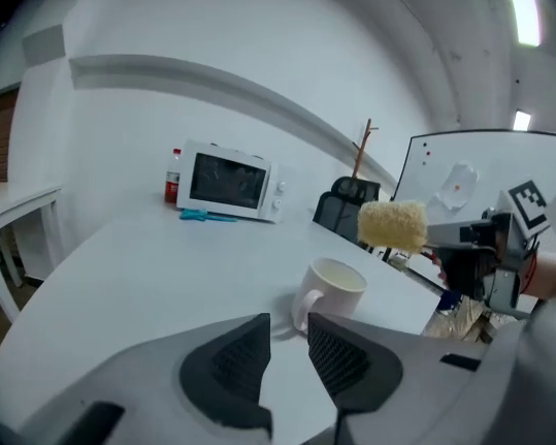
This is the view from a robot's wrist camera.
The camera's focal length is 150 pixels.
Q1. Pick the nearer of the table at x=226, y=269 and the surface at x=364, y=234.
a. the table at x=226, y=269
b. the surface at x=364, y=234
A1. b

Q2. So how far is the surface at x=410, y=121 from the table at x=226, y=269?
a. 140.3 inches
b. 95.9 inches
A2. b

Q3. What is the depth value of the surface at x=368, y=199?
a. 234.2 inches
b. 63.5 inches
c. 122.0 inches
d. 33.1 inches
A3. d

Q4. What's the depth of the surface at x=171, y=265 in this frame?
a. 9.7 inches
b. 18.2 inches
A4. a

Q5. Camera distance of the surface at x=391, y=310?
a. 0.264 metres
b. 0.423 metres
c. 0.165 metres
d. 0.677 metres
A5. a

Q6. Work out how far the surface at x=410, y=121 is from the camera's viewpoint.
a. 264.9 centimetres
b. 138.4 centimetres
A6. b

